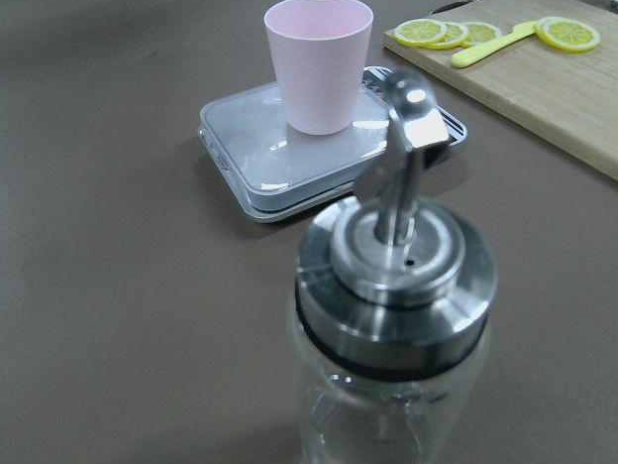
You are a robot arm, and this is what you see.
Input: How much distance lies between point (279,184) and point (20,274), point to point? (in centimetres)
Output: 20.3 centimetres.
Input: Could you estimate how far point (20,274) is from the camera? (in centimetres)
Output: 33.8 centimetres.
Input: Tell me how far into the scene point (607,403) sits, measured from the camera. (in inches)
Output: 9.8 inches.
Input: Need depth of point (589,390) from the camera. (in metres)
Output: 0.255 metres.
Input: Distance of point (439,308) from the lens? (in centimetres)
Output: 11.0 centimetres.
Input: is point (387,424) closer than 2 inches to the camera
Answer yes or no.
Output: No.
